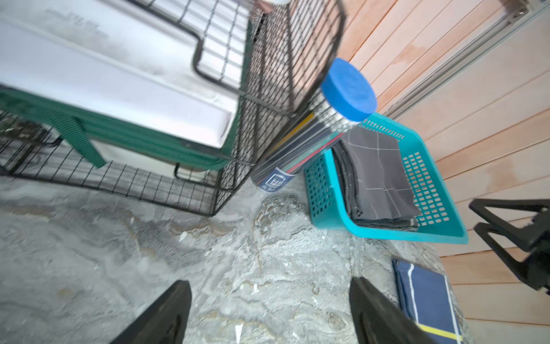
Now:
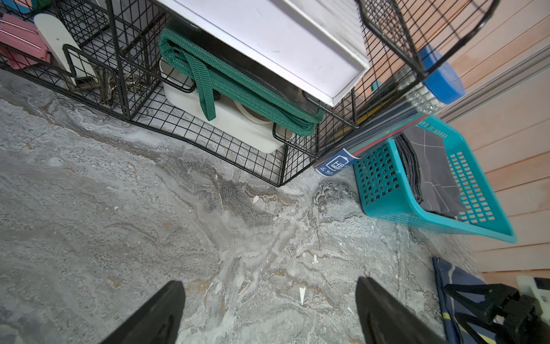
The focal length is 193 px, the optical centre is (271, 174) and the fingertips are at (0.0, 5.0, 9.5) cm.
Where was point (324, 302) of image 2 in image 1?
[265, 334]
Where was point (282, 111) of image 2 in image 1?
[180, 151]
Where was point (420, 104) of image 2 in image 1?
[332, 124]
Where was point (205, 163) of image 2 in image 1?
[117, 207]
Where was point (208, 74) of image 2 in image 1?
[73, 123]
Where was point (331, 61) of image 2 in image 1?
[197, 106]
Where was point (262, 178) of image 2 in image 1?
[190, 211]
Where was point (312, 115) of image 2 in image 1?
[211, 154]
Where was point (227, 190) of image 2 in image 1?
[145, 233]
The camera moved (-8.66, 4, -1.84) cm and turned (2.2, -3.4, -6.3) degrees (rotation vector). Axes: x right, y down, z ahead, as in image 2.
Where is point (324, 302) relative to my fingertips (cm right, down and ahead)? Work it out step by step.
In image 1: (265, 334)
Lens distortion: small
Corrected for the turn = (265, 334) rotated by (-2.2, 3.4, 6.3) degrees = (258, 345)
Parallax in x = 258 - 324 = -66 px
Pixels from centre = 258 - 271 = -13 px
Depth = (focal length * move right - pixels from centre * move ahead) / parallax = (193 * (-8.66) - (-13) * (-1.84)) / (-66) = (-1671.38 - 23.92) / (-66) = -1695.3 / (-66) = 25.7 cm
Right of the camera: about 7.1 cm
Down from the camera: about 16.0 cm
From the fingertips = (right, down, depth) - fingertips = (7.1, 16.0, 25.7) - (0.0, 5.0, 9.5) = (7.1, 11.0, 16.2) cm
Would closing now pinch that exact spot? no
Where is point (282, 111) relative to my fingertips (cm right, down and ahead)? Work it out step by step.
In image 1: (180, 151)
Lens distortion: small
Corrected for the turn = (180, 151) rotated by (-2.2, 3.4, 6.3) degrees = (197, 150)
Parallax in x = 197 - 282 = -85 px
Pixels from centre = 197 - 271 = -74 px
Depth = (focal length * move right - pixels from centre * move ahead) / parallax = (193 * (-8.66) - (-74) * (-1.84)) / (-85) = (-1671.38 - 136.16) / (-85) = -1807.54 / (-85) = 21.3 cm
Right of the camera: about 1.3 cm
Down from the camera: about -6.5 cm
From the fingertips = (right, down, depth) - fingertips = (1.3, -6.5, 21.3) - (0.0, 5.0, 9.5) = (1.3, -11.5, 11.8) cm
Would closing now pinch that exact spot? no
